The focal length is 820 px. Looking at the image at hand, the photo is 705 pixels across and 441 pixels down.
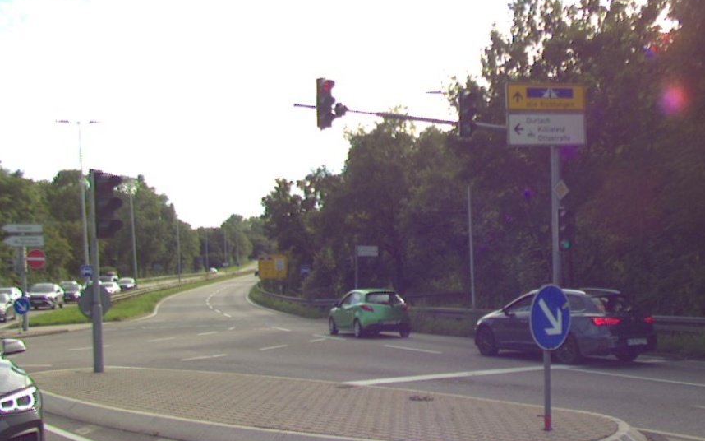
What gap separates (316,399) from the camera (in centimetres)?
1013

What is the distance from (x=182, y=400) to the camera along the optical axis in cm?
1048

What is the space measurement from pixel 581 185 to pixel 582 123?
2.19 m

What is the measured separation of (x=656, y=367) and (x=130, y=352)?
44.5 ft

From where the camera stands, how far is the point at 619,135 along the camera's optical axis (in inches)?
931

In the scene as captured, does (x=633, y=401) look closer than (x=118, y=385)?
Yes

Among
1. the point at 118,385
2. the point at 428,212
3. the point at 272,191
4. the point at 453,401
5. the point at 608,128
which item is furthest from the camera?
the point at 272,191

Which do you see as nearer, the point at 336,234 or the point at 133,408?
the point at 133,408

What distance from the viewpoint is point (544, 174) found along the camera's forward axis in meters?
28.0

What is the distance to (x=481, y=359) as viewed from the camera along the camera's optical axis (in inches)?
663

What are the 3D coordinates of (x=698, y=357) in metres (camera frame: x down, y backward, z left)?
(2.67, -15.84, -7.00)

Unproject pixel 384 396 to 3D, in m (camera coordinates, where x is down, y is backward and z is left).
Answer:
(2.19, -10.42, -0.43)

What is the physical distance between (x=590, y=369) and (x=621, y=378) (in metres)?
1.61

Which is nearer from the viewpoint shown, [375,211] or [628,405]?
[628,405]

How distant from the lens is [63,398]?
1117 centimetres

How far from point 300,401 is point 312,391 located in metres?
1.23

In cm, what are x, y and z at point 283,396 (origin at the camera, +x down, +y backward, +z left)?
(220, -1058, 88)

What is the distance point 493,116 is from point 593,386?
575 inches

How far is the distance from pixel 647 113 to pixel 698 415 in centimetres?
1472

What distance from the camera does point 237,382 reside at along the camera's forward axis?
12.7m

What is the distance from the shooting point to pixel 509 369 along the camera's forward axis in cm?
1453

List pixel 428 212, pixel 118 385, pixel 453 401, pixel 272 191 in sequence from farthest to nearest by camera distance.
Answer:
1. pixel 272 191
2. pixel 428 212
3. pixel 118 385
4. pixel 453 401

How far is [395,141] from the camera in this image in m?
44.5
